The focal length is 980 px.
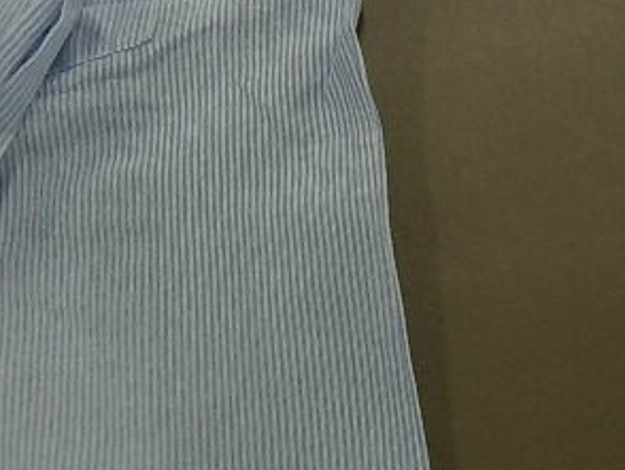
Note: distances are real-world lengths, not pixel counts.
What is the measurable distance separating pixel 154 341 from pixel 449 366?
9.8 centimetres

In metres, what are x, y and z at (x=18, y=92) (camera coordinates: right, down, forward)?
(-0.104, -0.051, 0.357)

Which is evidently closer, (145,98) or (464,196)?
(464,196)

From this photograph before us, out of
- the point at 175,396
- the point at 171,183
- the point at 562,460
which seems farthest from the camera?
the point at 171,183

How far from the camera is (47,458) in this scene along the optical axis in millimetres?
321

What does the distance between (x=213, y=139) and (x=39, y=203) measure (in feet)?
0.212

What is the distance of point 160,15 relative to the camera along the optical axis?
1.217 ft

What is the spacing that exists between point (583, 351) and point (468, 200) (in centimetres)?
6.4

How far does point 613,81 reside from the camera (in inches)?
13.35

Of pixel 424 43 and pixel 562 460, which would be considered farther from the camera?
pixel 424 43

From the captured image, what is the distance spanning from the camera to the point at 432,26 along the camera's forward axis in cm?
35.6

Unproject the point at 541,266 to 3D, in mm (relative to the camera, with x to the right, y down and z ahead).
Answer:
(76, 11, 322)

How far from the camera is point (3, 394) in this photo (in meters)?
0.330

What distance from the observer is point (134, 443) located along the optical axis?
0.320m

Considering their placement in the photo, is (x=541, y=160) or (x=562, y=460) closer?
(x=562, y=460)

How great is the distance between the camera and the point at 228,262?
33.7cm

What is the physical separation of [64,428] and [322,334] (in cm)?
8.8

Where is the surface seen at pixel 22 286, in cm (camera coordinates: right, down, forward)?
(-9.8, 1.7, 34.2)

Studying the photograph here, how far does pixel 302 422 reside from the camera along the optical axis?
1.027 ft

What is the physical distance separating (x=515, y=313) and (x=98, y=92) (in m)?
0.170

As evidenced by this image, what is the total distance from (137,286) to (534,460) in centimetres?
14.4

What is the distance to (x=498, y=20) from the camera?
353mm

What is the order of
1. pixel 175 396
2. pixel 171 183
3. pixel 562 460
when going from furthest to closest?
pixel 171 183
pixel 175 396
pixel 562 460
